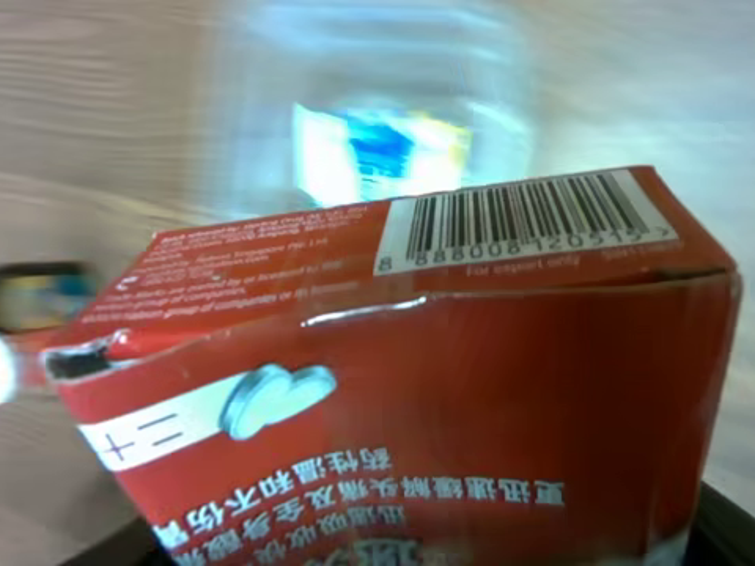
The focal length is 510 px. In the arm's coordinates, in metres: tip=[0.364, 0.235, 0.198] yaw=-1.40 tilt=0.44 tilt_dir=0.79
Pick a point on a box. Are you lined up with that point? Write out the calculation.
Box: pixel (390, 382)
Going straight down, the gripper lands at: (442, 468)
Gap right in the picture ~ 0.005 m (measured parallel to the ground, though from here the point appears left of the landing spot)
Gap up in the picture ~ 0.028 m
Picture right, in the arm's axes = (cos(yaw), sin(yaw)) = (cos(-1.40), sin(-1.40)) = (0.170, -0.985)
Picture up, in the arm's axes = (-sin(yaw), cos(yaw)) = (0.985, 0.170)
Move = gap right * picture right + gap up * picture up = 0.005 * (0.170, -0.985) + 0.028 * (0.985, 0.170) = (0.028, 0.000) m
Target = tip + move = (0.364, 0.235) + (0.028, 0.000) = (0.392, 0.235) m
Length of the move = sqrt(0.028**2 + 0.000**2) = 0.028 m
Lined up (within 0.02 m)? 0.028 >= 0.02, so no
